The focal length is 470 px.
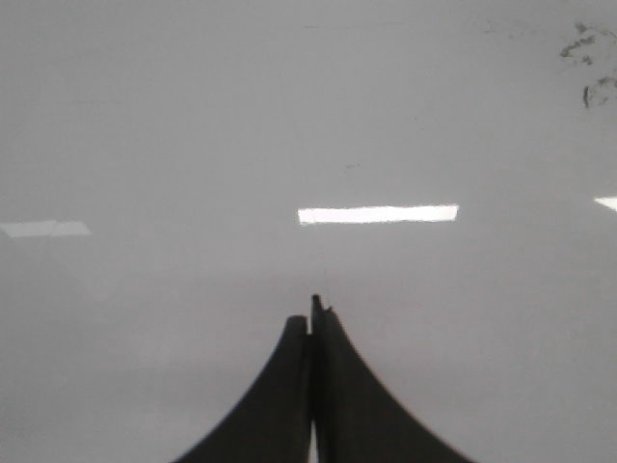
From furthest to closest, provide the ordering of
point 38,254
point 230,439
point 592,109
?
point 38,254
point 592,109
point 230,439

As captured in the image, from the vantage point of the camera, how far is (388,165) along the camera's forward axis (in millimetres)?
324

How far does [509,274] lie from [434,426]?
0.110 meters

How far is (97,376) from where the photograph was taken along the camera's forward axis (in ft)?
1.084

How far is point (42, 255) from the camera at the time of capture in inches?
13.33

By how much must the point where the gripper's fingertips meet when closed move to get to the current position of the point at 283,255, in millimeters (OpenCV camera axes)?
(-18, -8, 209)

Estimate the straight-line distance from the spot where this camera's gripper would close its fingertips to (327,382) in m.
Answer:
0.032

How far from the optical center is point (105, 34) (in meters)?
0.348

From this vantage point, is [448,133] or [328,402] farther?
[448,133]

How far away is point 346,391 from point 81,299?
11.98 inches

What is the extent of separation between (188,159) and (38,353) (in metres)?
0.171

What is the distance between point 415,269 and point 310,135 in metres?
0.116

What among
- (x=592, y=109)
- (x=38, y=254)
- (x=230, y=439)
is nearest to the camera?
(x=230, y=439)

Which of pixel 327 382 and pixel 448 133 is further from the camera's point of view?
pixel 448 133

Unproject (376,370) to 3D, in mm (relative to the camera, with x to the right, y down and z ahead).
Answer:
(47, 99, 314)

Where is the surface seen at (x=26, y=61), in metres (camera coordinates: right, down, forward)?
(-0.204, -0.116, 0.351)

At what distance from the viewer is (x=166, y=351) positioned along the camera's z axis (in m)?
0.328

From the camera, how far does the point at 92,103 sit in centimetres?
34.5

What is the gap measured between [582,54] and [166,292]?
326 mm

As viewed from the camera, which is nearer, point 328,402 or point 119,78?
point 328,402

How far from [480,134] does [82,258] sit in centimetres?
28.8

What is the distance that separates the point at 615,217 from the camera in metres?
0.310

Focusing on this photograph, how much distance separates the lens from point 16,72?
350 millimetres

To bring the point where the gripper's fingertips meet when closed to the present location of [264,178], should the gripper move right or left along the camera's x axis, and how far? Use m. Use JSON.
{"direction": "left", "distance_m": 0.032}

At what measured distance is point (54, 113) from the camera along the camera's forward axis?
1.135ft

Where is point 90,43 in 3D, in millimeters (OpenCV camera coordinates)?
(-157, -128, 348)

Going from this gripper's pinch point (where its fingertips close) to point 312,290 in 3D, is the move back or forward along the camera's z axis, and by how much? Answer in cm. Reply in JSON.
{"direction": "forward", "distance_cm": 20.5}
